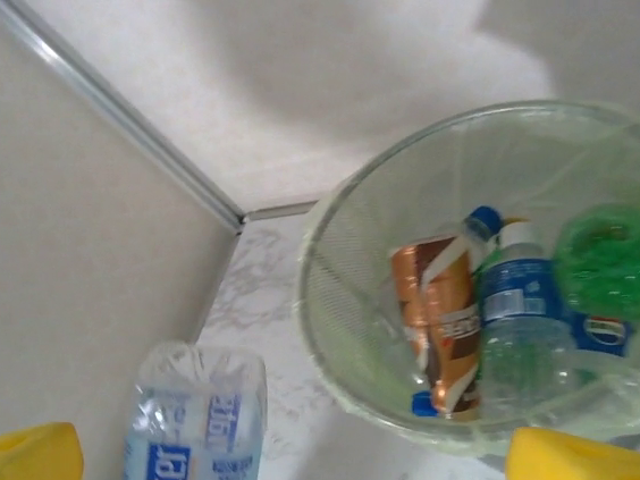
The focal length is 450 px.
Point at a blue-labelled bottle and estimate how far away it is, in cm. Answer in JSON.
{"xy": [196, 426], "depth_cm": 17.1}
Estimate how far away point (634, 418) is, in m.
0.21
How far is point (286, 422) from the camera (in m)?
0.66
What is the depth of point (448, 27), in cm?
50.7
